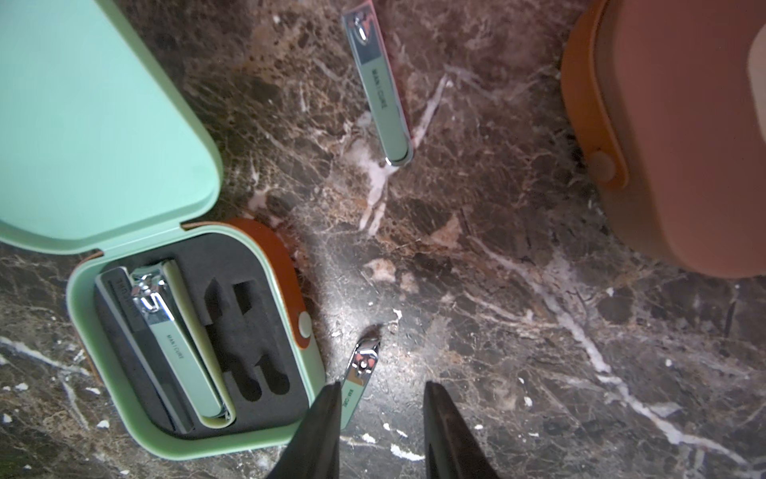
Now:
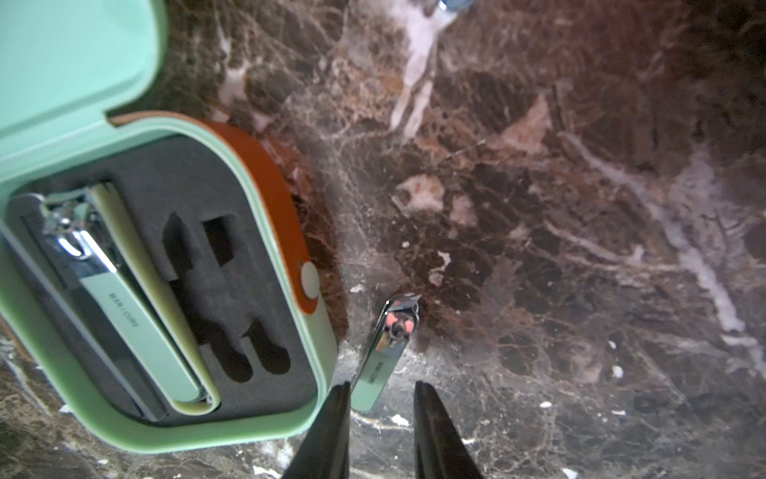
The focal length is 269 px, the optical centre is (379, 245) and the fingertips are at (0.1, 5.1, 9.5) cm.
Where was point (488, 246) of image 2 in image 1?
[427, 307]
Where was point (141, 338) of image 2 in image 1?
[184, 367]
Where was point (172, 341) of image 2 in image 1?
[205, 370]
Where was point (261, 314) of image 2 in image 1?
[269, 348]
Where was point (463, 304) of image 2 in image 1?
[412, 347]
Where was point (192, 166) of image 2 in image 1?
[228, 250]
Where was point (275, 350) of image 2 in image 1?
[278, 375]
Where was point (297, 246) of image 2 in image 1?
[296, 301]
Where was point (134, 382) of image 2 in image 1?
[173, 401]
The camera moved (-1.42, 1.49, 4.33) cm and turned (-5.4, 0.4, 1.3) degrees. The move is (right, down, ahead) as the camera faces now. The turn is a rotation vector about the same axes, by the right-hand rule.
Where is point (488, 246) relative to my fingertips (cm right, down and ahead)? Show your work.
Match in image 1: (427, 307)
Lens distortion: small
With the camera's turn undone = (427, 307) rotated by (5.4, -0.4, -1.3) degrees = (425, 280)
Parallax in x = 425 - 488 = -63 px
Pixels from centre = 425 - 379 = 46 px
Depth = (focal length * move right - pixels from centre * move ahead) / parallax = (269 * (-1.42) - 46 * 4.33) / (-63) = (-381.98 - 199.18) / (-63) = -581.16 / (-63) = 9.2 cm
Right of the camera = (x - centre x) * depth / focal length = (488 - 379) * 9.2 / 269 = 3.7 cm
Down from the camera = (y - centre y) * depth / focal length = (246 - 245) * 9.2 / 269 = 0.0 cm
From the fingertips = (right, down, depth) - fingertips = (3.7, 0.0, 9.2) - (0.1, 5.1, 9.5) = (3.6, -5.1, -0.3) cm
Would the fingertips close on that exact spot? no
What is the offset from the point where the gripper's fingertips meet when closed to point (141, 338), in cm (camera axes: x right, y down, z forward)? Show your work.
Match in image 1: (184, 367)
Lens distortion: small
With the camera's turn undone = (184, 367) rotated by (5.4, -0.4, -1.3) degrees = (191, 342)
Parallax in x = 191 - 141 = 50 px
Pixels from centre = 191 - 379 = -188 px
Depth = (focal length * move right - pixels from centre * move ahead) / parallax = (269 * (-1.42) - (-188) * 4.33) / 50 = (-381.98 - (-814.04)) / 50 = 432.06 / 50 = 8.6 cm
Right of the camera ~ -7.7 cm
Down from the camera ~ 2.8 cm
From the fingertips = (right, down, depth) - fingertips = (-7.7, 2.8, 8.6) - (0.1, 5.1, 9.5) = (-7.8, -2.3, -0.9) cm
Would the fingertips close on that exact spot? no
